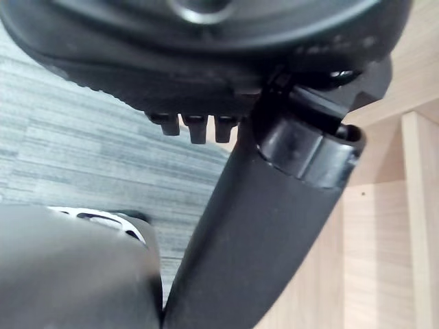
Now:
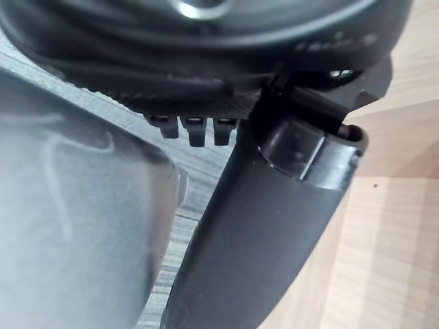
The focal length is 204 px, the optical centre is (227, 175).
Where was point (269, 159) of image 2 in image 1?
moved
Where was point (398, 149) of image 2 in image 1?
[359, 163]
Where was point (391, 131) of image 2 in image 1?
hidden
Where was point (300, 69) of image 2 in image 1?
on the gripper
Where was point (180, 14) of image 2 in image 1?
moved
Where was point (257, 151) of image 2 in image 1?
on the gripper
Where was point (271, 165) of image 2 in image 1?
moved
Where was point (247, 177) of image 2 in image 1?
on the gripper
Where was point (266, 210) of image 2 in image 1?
moved
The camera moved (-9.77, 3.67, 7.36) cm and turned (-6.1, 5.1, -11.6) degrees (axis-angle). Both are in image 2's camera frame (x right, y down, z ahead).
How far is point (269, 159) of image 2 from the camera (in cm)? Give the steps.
Same point in image 1: it moved, so can't triangulate
Depth ≈ 5.0 cm
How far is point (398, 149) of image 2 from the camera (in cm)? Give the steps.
Same point in image 1: (359, 163)
Lens distortion: small
With the camera's turn undone = (359, 163) rotated by (6.1, -5.1, 11.6) degrees = (337, 166)
Parallax in x = 337 − 398 = -61 px
Pixels from centre = 337 − 227 = 110 px
Depth = (focal length × move right − pixels from centre × move ahead) / parallax = (204 × (-9.77) − 110 × 7.36) / (-61) = (-1993.08 − 809.6) / (-61) = -2802.68 / (-61) = 45.9 cm
